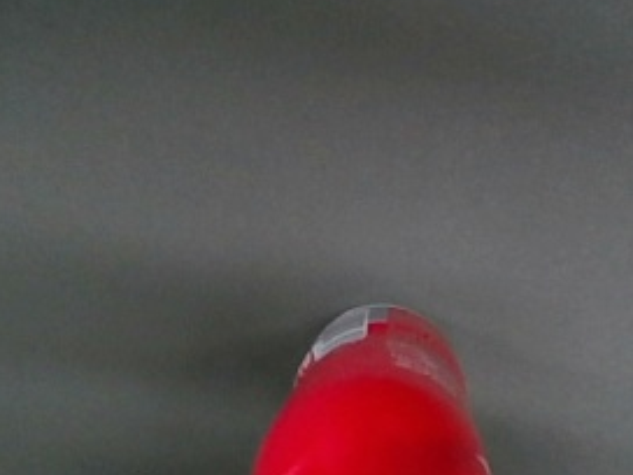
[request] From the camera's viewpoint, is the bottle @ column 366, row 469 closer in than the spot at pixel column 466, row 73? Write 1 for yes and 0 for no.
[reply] 1
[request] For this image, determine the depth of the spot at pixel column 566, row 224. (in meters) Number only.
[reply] 0.282
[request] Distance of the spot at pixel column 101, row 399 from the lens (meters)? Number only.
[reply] 0.296
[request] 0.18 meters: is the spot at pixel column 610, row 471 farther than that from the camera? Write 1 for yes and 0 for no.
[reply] 1
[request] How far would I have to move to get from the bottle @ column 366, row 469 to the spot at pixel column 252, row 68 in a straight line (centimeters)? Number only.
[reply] 16.0
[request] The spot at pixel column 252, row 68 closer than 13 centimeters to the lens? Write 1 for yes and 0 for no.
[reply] 0
